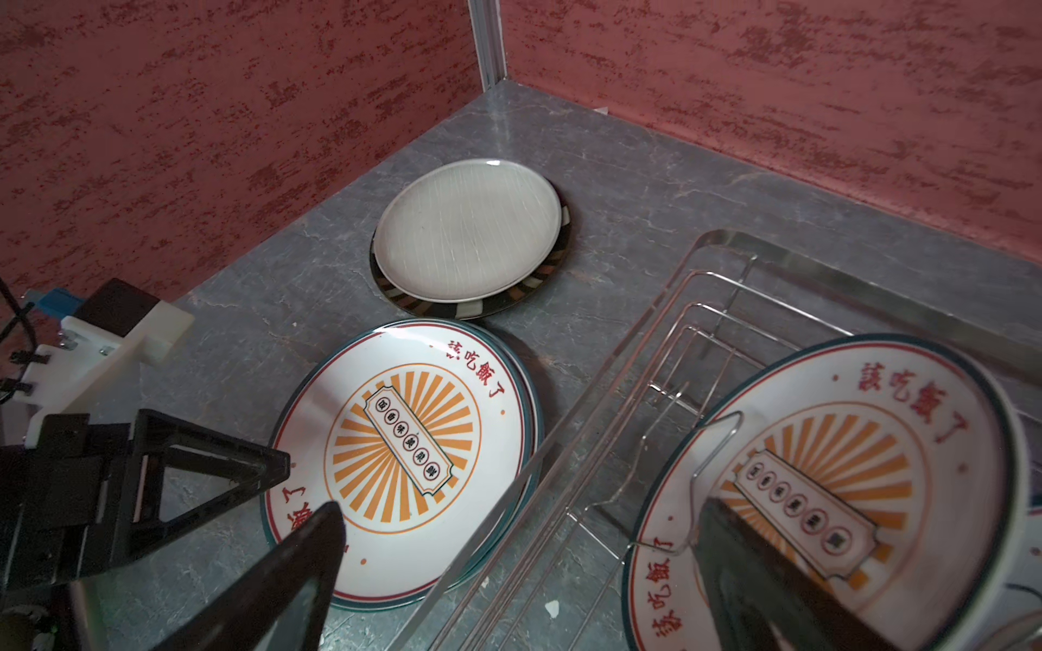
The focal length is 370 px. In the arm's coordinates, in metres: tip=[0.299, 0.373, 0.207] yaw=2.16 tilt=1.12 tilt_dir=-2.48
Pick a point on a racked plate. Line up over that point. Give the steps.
Racked plate: pixel (880, 440)
Spot straight below the gripper: (553, 579)
Offset right in the picture: about 0.142 m
Offset up in the picture: about 0.034 m
Picture right, in the arm's axes = (cos(yaw), sin(yaw)) = (cos(2.16), sin(2.16)) = (-0.556, 0.831)
Picture up, in the arm's axes = (-sin(yaw), cos(yaw)) = (-0.831, -0.556)
Move = offset right * picture right + offset up * picture up = 0.142 * (-0.556, 0.831) + 0.034 * (-0.831, -0.556) = (-0.107, 0.099) m
Target = tip + move = (0.299, 0.373) + (-0.107, 0.099) = (0.192, 0.472) m
Distance to move = sqrt((-0.107)^2 + 0.099^2) = 0.146 m
Lined up already (within 0.02 m)? 0.146 >= 0.02, so no
